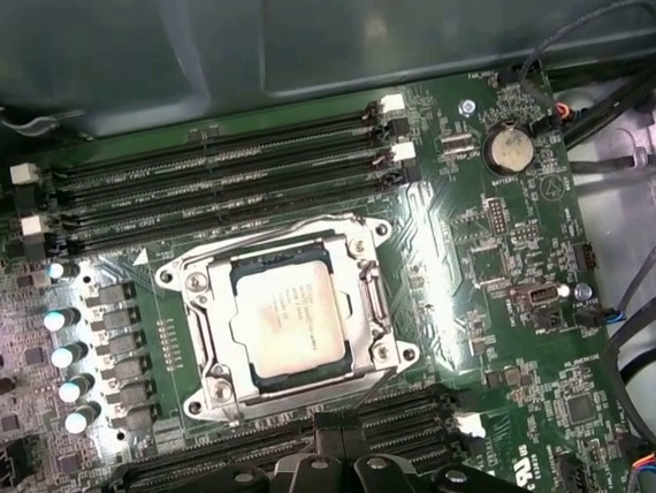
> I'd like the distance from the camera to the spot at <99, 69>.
Around 14.3 cm.
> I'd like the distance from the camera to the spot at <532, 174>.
Around 21.5 cm.
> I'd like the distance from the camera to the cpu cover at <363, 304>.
Around 19.4 cm.
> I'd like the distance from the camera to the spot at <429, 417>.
Around 19.7 cm.
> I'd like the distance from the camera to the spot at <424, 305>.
Around 20.4 cm.
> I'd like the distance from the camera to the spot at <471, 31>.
Around 17.6 cm.
